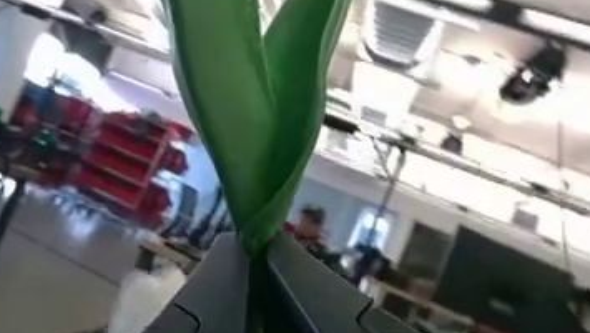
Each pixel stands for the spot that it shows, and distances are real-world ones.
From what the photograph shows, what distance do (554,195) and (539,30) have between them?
10.070 ft

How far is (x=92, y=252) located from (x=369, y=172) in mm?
2604

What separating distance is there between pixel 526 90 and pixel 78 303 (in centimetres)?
361.1

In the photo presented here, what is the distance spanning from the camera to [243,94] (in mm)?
103

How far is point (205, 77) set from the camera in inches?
3.95

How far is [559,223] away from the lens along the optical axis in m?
5.080

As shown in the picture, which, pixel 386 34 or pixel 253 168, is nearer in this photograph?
pixel 253 168

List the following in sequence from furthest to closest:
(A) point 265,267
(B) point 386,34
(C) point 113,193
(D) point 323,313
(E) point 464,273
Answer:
(C) point 113,193 → (B) point 386,34 → (E) point 464,273 → (A) point 265,267 → (D) point 323,313

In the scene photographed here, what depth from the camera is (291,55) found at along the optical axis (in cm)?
11.0

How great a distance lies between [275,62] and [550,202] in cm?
548.1

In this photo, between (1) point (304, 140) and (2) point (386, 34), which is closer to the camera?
(1) point (304, 140)

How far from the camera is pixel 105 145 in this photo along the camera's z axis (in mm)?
4844

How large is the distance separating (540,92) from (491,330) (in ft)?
6.766

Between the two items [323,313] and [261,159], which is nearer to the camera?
[323,313]

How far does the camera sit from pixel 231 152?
10.2cm

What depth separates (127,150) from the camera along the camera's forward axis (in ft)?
15.934

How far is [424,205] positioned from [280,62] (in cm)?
508.0

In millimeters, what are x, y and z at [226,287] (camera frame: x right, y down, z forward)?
(-10, 18, 78)

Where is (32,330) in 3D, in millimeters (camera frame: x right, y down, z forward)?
(-1475, 923, 2838)

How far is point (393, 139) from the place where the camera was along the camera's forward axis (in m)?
5.100

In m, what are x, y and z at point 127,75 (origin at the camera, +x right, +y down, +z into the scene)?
(-1.602, -0.865, 4.968)

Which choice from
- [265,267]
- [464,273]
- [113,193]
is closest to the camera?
[265,267]

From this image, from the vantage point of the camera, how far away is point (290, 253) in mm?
94
